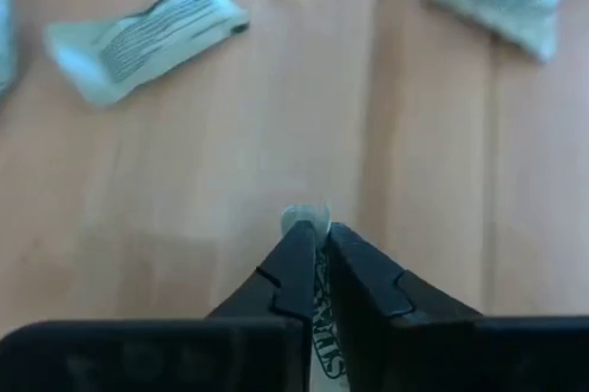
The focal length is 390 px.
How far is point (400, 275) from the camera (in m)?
0.07
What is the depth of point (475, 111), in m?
0.13
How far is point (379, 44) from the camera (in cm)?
13.5
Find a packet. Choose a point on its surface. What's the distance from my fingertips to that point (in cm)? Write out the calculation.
Where the fingertips would meet: pixel (329, 244), depth ≈ 10.9 cm
Packet: pixel (113, 53), depth ≈ 11.9 cm
Ahead = object depth - fingertip depth = 11.9 - 10.9 = 1.0 cm
Right of the fingertips ≈ -6.6 cm
Down from the fingertips ≈ -5.7 cm
Total distance = sqrt(ahead^2 + right^2 + down^2) = sqrt(1.0^2 + (-6.6)^2 + (-5.7)^2) = 8.8 cm
